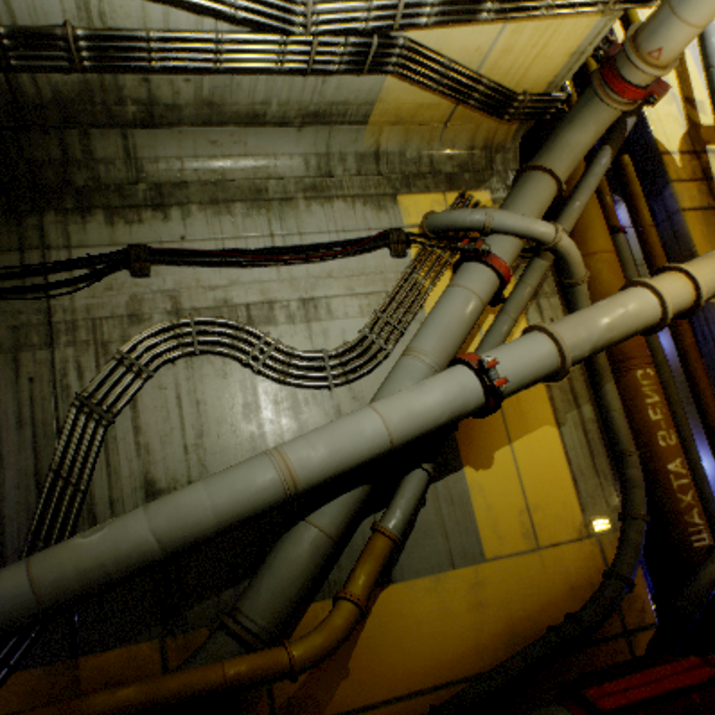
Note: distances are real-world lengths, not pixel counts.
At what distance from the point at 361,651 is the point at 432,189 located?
5.50m

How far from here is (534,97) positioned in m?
7.13

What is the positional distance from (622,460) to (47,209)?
7.04 meters

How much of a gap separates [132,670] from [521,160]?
7.99 meters

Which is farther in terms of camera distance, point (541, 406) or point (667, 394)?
point (667, 394)

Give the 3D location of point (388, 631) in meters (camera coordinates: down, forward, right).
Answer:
(2.77, 5.69, 0.30)

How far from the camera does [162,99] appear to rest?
5.93 meters

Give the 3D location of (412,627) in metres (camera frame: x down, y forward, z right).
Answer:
(2.76, 5.77, 0.54)

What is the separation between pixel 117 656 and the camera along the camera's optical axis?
4977 millimetres

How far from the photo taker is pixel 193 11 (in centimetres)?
507

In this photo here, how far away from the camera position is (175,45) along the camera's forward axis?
5228mm

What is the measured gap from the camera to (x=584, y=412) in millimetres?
7124

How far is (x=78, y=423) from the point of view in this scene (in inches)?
214

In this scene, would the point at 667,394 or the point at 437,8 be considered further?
the point at 667,394

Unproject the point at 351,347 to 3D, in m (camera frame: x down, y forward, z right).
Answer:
(-0.09, 6.47, -0.09)

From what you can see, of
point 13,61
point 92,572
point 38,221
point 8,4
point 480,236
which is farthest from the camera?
point 480,236

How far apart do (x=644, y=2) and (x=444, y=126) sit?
2.32 meters

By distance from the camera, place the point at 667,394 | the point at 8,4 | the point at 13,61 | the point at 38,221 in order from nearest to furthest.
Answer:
the point at 8,4, the point at 13,61, the point at 38,221, the point at 667,394

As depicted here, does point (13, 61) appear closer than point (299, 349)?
Yes

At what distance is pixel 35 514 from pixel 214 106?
178 inches

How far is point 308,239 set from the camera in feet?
22.4

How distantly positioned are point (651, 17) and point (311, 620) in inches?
272

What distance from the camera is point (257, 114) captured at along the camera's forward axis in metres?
6.45
